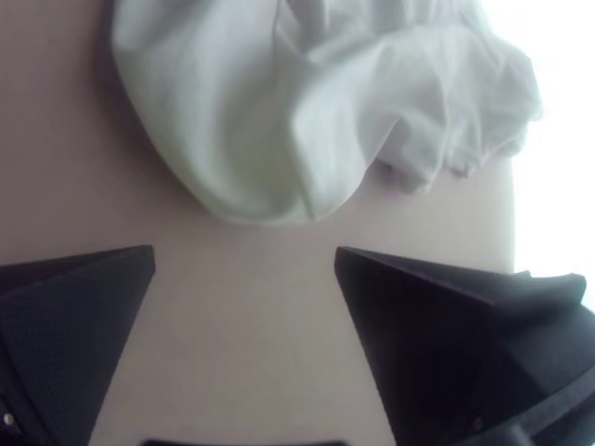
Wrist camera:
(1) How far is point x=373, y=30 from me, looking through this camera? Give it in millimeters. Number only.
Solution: 251
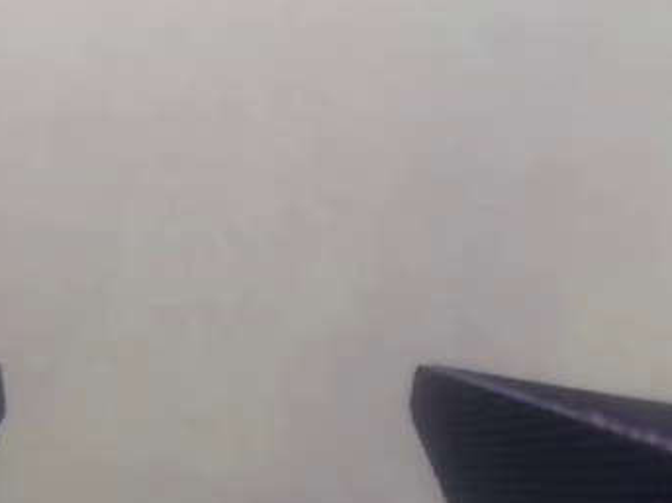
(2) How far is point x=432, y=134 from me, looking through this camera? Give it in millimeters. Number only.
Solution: 198
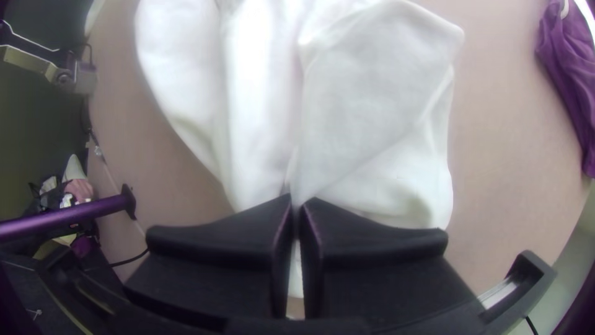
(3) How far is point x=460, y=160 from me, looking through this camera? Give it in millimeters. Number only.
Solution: 140
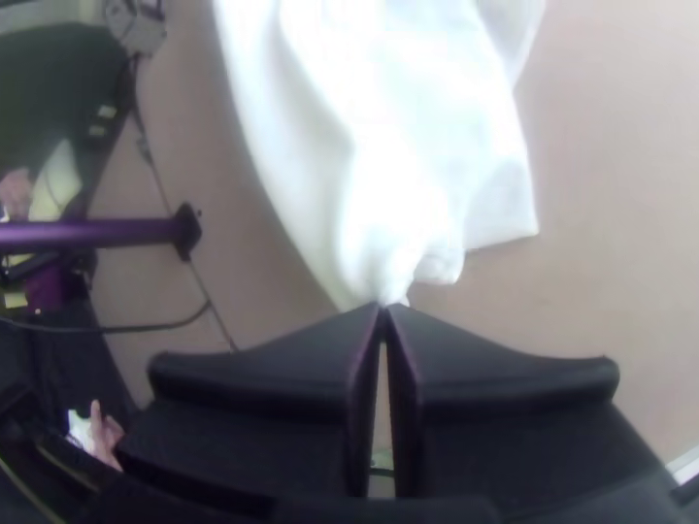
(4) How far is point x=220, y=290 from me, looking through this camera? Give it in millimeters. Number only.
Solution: 324
